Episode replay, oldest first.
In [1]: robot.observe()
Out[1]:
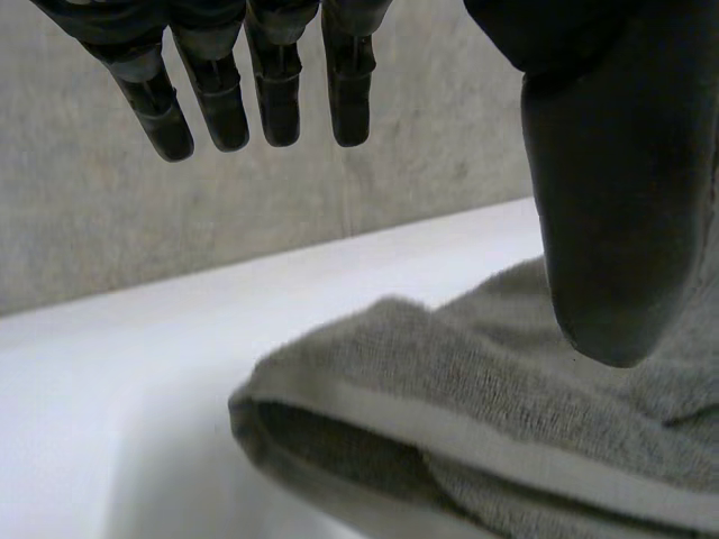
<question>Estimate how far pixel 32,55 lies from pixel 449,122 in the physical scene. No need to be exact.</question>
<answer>It comes to 550 mm.</answer>
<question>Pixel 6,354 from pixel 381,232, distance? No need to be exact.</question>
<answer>Looks like 491 mm.</answer>
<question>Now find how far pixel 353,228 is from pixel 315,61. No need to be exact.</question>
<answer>Straight line: 242 mm.</answer>
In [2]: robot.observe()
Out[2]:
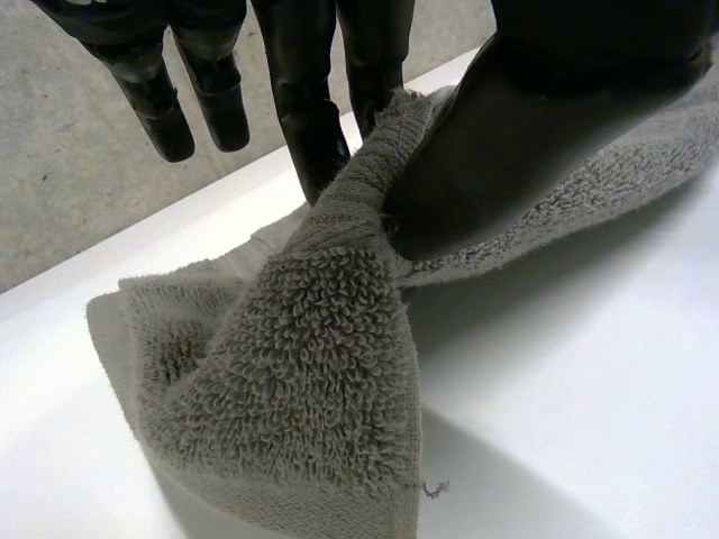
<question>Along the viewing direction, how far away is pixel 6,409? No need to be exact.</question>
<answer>Around 352 mm.</answer>
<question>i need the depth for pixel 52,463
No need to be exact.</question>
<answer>290 mm.</answer>
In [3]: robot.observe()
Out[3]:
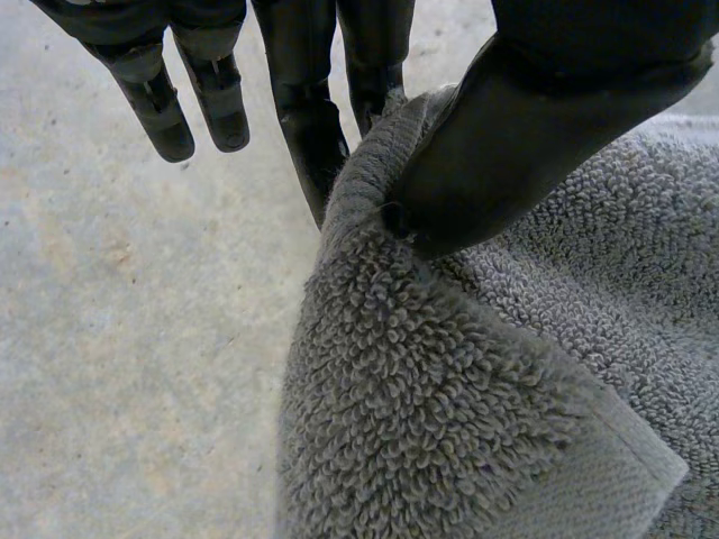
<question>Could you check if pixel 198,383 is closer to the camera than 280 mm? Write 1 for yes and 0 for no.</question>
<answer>0</answer>
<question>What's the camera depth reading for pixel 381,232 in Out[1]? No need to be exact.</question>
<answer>It's 696 mm away.</answer>
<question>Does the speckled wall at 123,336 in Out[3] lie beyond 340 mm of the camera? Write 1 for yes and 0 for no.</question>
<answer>1</answer>
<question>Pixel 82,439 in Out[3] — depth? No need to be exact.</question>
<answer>It's roughly 478 mm from the lens.</answer>
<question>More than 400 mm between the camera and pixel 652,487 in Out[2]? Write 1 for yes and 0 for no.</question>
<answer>0</answer>
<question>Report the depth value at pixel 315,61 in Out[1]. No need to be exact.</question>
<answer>The camera is 597 mm from pixel 315,61 in Out[1].</answer>
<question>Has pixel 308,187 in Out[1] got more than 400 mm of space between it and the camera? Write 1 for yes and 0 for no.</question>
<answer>1</answer>
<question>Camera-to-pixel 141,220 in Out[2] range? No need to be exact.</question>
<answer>About 621 mm.</answer>
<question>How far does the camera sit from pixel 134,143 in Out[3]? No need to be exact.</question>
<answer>I'd estimate 547 mm.</answer>
